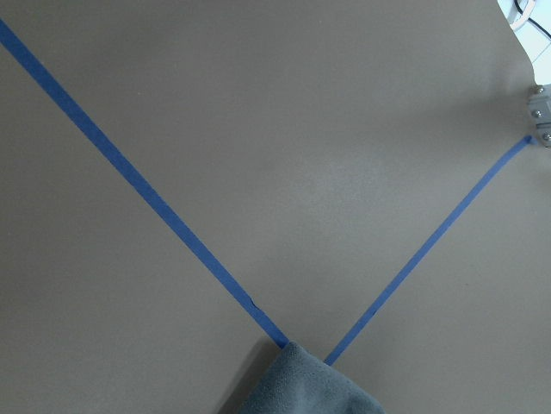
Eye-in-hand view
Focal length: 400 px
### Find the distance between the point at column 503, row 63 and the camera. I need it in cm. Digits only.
43.2

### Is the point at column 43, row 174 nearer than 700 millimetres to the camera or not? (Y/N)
Y

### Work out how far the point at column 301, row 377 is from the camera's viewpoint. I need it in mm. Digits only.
340

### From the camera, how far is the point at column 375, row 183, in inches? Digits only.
14.9

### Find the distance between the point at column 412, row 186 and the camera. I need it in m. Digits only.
0.398

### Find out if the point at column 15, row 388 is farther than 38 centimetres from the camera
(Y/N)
N

